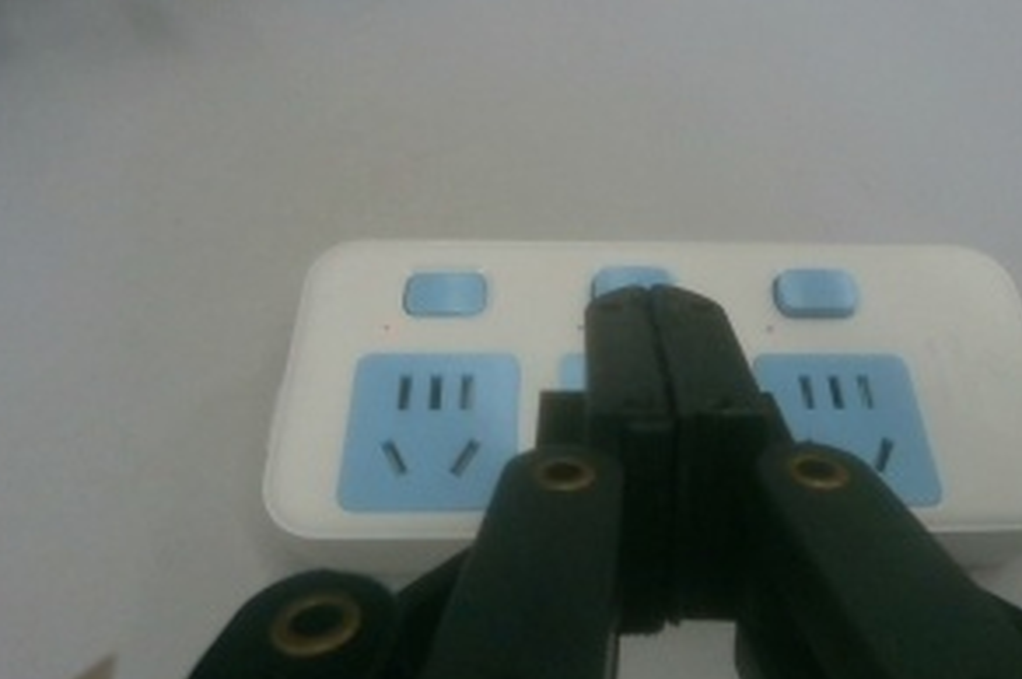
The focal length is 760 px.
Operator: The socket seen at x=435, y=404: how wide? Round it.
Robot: 3 cm
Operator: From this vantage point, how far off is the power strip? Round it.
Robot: 17 cm
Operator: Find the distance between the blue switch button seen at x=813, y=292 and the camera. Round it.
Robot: 17 cm
